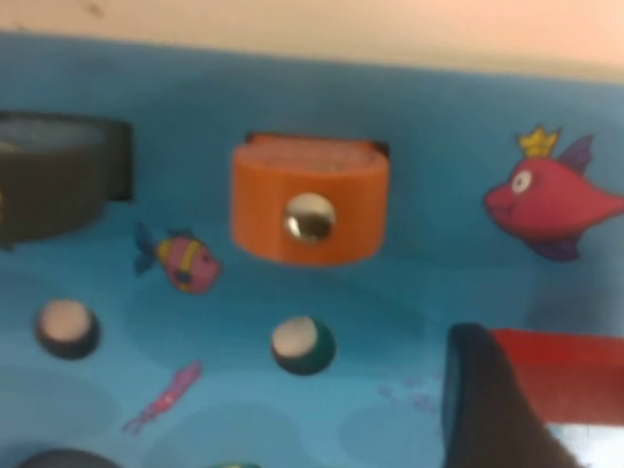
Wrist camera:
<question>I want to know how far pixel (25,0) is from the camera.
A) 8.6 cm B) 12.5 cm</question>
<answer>B</answer>
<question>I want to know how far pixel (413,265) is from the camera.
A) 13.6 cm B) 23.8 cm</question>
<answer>A</answer>
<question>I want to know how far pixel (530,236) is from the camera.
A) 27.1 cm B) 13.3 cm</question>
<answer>B</answer>
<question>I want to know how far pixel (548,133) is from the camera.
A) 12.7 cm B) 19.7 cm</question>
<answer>A</answer>
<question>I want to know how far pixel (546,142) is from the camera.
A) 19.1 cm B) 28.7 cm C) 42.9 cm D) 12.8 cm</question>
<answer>D</answer>
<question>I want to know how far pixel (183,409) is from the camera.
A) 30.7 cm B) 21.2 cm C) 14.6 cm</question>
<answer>C</answer>
